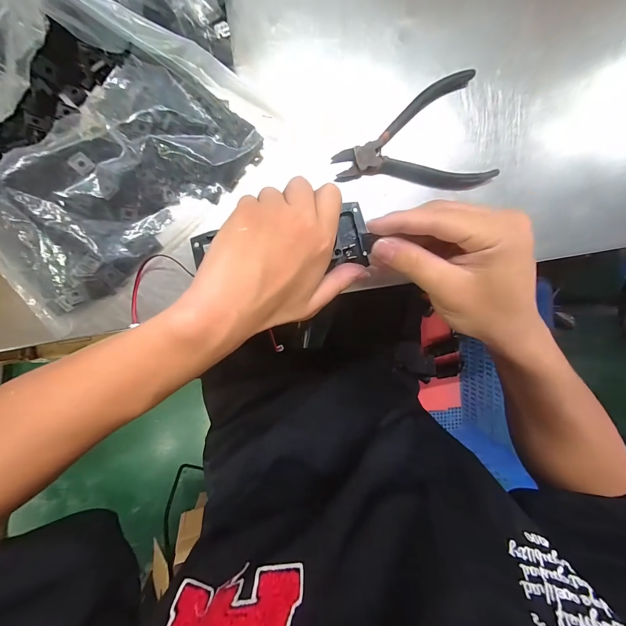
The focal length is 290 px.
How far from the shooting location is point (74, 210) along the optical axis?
200 millimetres

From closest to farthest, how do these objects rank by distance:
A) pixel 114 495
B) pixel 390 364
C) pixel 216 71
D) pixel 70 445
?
1. pixel 70 445
2. pixel 216 71
3. pixel 390 364
4. pixel 114 495

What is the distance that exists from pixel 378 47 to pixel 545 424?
36.5 centimetres

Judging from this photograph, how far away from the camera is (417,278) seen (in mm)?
199

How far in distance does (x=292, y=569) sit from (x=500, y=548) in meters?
0.131

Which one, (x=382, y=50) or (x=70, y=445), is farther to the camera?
(x=382, y=50)

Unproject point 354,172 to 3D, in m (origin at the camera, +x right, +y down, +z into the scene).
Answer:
(0.037, -0.125, 0.255)

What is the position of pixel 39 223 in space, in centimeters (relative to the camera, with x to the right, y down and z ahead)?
(-17.7, -5.8, 18.6)

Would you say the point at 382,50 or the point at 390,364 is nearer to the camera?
the point at 382,50

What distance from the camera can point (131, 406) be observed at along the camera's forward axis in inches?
6.68

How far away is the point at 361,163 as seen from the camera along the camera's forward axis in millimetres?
251

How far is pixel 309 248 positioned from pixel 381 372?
293mm

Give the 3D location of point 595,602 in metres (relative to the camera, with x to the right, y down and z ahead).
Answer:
(0.159, 0.163, 0.162)

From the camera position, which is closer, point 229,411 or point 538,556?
point 538,556

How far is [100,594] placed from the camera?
17.1cm

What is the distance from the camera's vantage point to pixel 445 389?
40.56 inches

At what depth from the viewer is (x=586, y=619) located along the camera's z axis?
153 mm

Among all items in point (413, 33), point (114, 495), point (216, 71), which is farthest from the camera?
point (114, 495)

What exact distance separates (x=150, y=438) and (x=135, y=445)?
5.3 centimetres

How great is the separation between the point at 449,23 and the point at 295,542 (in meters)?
0.440

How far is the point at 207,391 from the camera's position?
51.9cm

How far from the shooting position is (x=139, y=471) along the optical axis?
1.061 m

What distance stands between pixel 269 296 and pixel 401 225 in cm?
9.9
